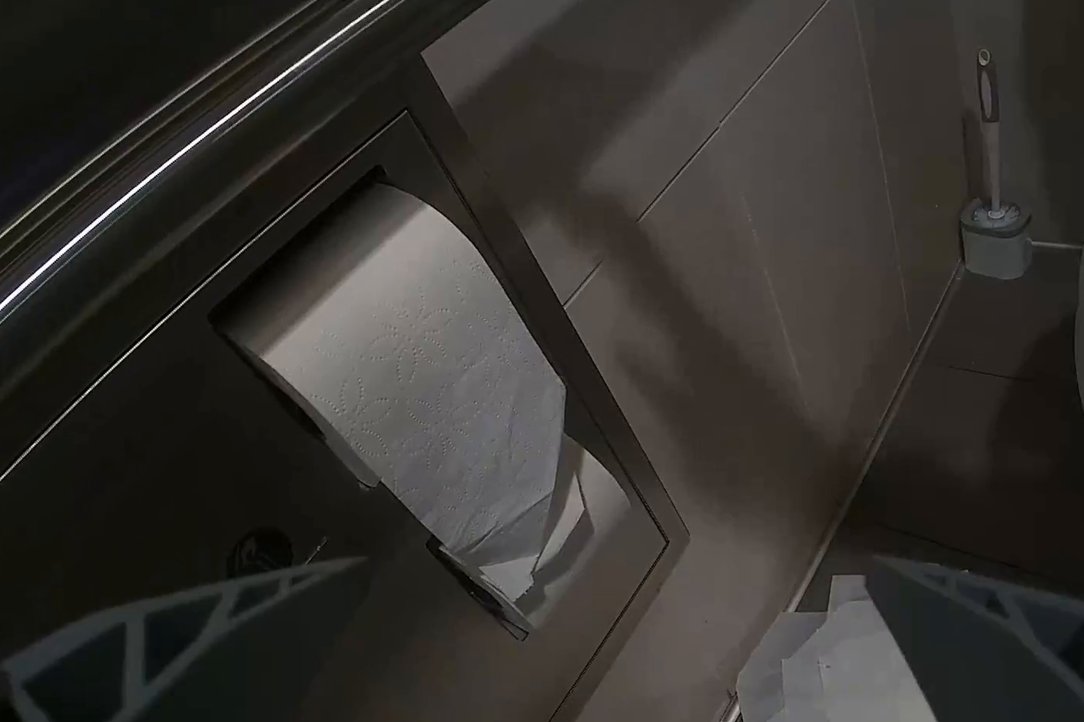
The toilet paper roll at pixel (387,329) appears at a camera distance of thirty-eight centimetres.
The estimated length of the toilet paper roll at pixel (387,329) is twenty-two centimetres.
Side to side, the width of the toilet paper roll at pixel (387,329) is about thirteen centimetres.
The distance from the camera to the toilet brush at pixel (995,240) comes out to one hundred twenty centimetres.
